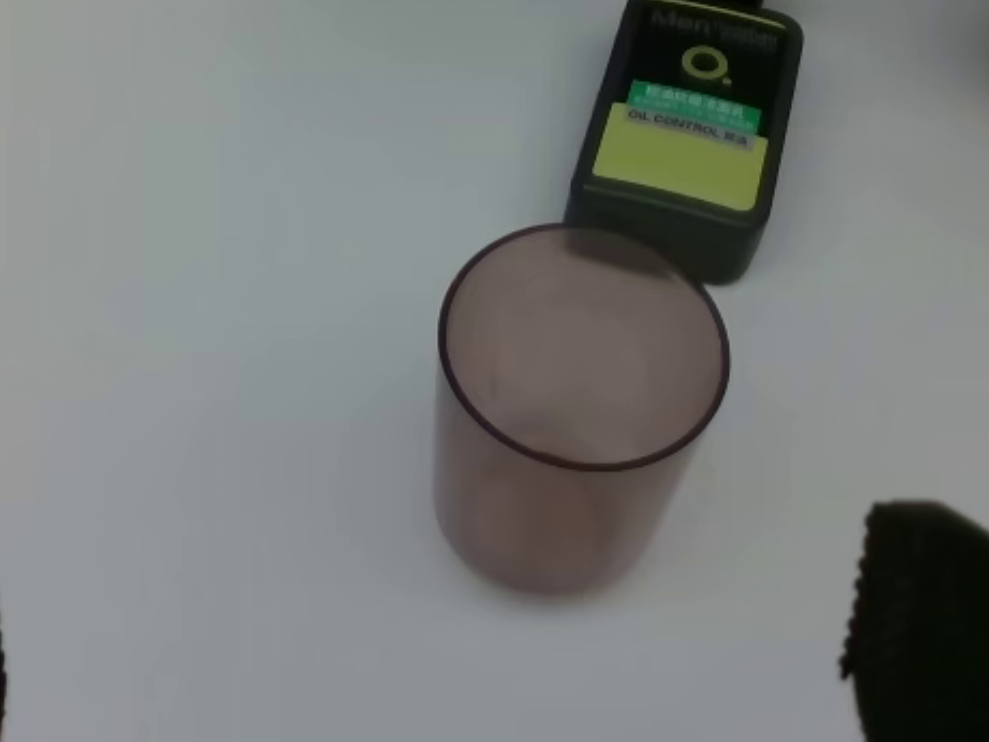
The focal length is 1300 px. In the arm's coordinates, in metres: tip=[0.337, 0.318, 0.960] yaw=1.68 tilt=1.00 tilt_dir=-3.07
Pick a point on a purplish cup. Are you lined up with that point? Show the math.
Purplish cup: at (576, 432)
Spot straight below the gripper: below the picture
Offset right in the picture ≈ 0.068 m
Offset up in the picture ≈ 0.126 m
Picture right, in the arm's axes = (cos(yaw), sin(yaw)) = (cos(1.68), sin(1.68)) = (-0.109, 0.994)
Picture up, in the arm's axes = (-sin(yaw), cos(yaw)) = (-0.994, -0.109)
Move = offset right × picture right + offset up × picture up = 0.068 × (-0.109, 0.994) + 0.126 × (-0.994, -0.109) = (-0.133, 0.054) m
New position = tip + move = (0.337, 0.318) + (-0.133, 0.054) = (0.204, 0.372) m
Length of the move = √((-0.133)² + 0.054²) = 0.144 m
Lined up (within 0.02 m)? 0.144 ≥ 0.02, so no
